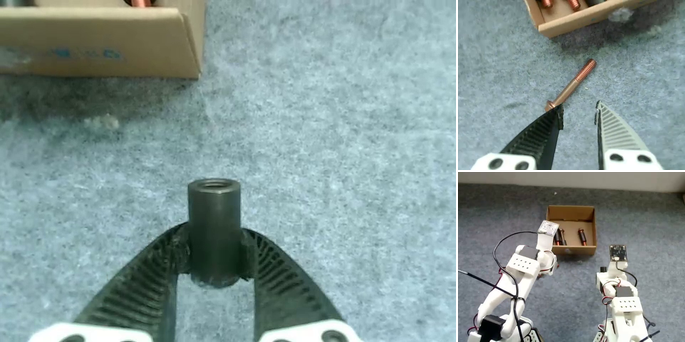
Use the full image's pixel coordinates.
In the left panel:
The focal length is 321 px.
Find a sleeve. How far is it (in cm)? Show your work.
Position in the image: (214, 228)
Edge pixels: (189, 233), (242, 232)
Size in the image = sqrt((242 - 189)**2 + (233 - 232)**2) = 53 px
Real size ~ 1.8 cm
Distance = focal length * real size / size in the image = 321 * 1.8 / 53 = 10.9 cm
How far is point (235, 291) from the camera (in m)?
0.15
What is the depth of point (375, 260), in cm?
15.5
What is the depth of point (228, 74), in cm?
17.2
